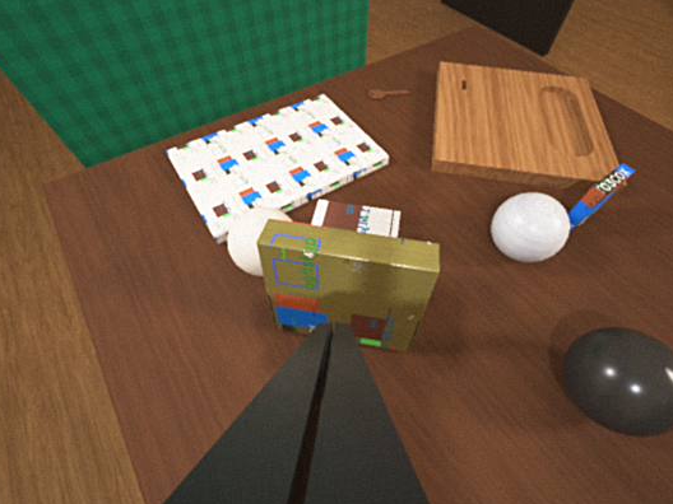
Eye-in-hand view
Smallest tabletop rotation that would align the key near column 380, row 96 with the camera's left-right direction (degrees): 9°
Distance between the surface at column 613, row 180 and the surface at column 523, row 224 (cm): 9.4cm
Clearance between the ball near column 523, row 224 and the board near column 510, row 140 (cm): 5.8cm
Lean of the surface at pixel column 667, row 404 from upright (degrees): 54°
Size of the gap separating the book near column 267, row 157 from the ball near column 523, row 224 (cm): 12.8cm
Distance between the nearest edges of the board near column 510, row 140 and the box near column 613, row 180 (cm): 2.4cm
